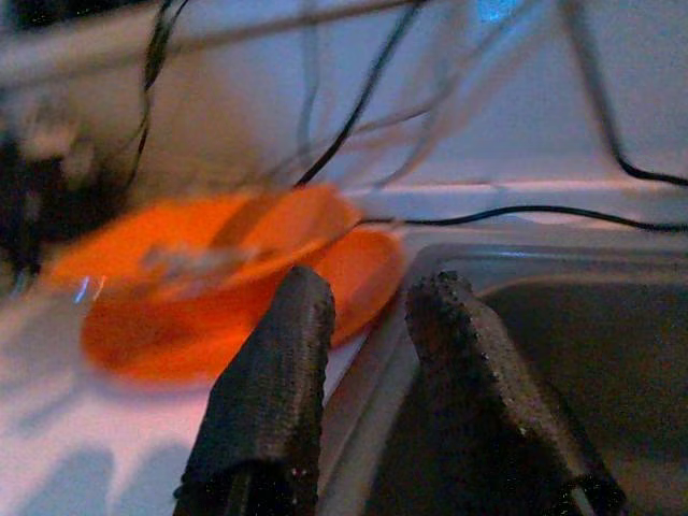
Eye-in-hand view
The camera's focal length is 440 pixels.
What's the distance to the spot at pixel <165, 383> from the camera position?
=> The spot at pixel <165, 383> sits about 23.1 cm away.
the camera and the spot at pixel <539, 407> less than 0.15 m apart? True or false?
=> True
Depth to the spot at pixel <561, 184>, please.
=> Maybe 37.7 cm.
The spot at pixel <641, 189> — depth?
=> I'd say 34.8 cm.
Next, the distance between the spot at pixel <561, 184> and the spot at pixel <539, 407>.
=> I get 36.5 cm.
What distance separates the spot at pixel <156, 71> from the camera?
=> Estimated at 39.6 cm.
